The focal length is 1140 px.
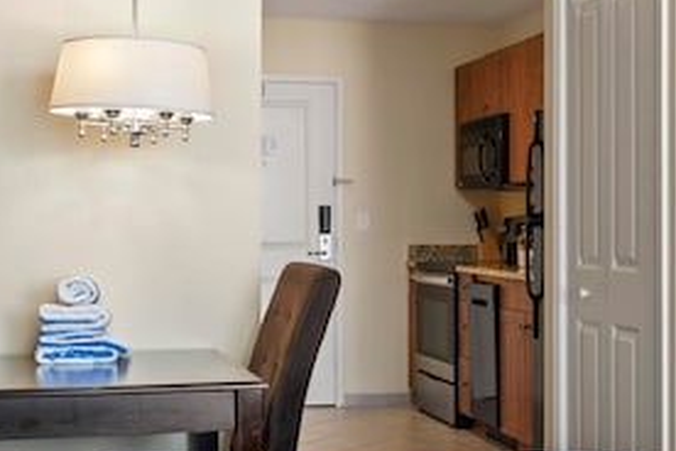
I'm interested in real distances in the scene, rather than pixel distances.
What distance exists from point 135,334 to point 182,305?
18cm

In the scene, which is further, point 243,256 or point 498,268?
point 498,268

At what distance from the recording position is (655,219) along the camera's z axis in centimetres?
379

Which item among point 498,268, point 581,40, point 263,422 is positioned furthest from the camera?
point 498,268

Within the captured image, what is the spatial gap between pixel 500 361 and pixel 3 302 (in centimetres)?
289

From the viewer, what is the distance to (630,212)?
13.1 feet

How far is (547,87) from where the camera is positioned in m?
4.57

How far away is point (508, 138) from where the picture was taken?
610 cm

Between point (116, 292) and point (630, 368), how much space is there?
5.83ft

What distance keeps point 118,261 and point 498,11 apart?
3570 mm

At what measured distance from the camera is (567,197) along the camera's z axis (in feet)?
14.6

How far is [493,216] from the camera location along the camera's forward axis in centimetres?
701

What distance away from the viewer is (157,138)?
3.69 meters

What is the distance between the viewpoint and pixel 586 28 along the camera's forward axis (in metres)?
4.31

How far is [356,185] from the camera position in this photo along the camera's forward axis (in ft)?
22.8

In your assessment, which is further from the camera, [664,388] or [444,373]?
[444,373]

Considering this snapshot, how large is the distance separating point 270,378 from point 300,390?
0.19 m

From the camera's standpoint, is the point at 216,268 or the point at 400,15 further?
the point at 400,15

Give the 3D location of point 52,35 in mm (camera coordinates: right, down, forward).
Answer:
(-911, -606, 3630)

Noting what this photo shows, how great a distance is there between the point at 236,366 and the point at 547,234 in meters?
1.69

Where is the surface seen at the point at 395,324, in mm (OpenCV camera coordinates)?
(353, 608, 6999)

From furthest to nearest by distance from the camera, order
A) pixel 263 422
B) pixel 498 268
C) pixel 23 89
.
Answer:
pixel 498 268 → pixel 23 89 → pixel 263 422

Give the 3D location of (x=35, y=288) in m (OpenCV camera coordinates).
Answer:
(-0.96, 0.20, 3.61)
